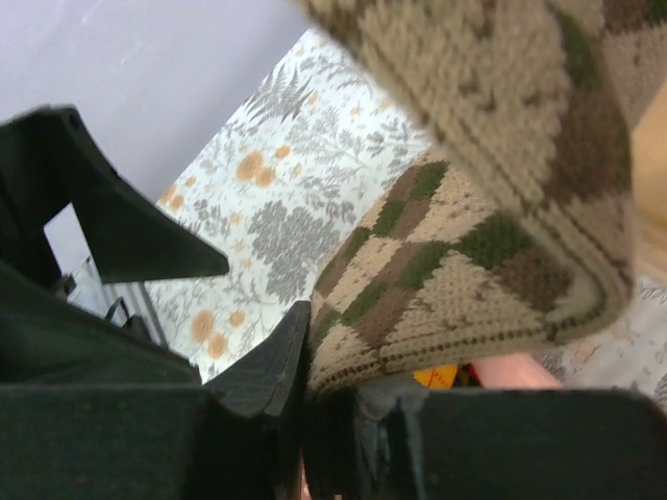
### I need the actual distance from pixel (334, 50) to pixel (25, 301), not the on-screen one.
0.554 metres

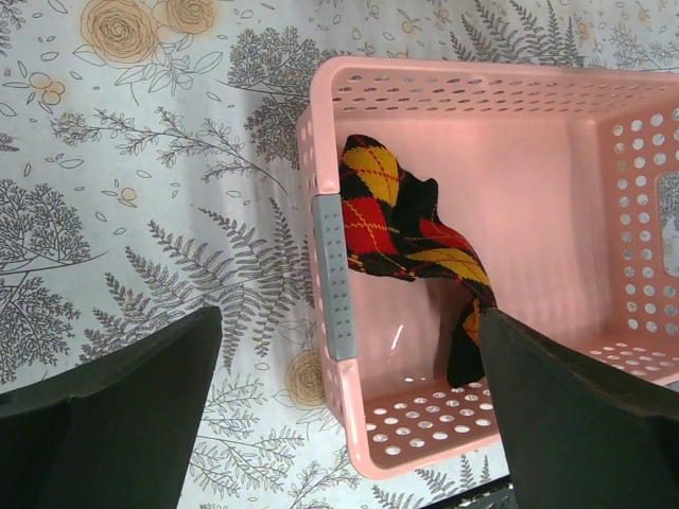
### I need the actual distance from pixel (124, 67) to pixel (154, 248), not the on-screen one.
0.104 metres

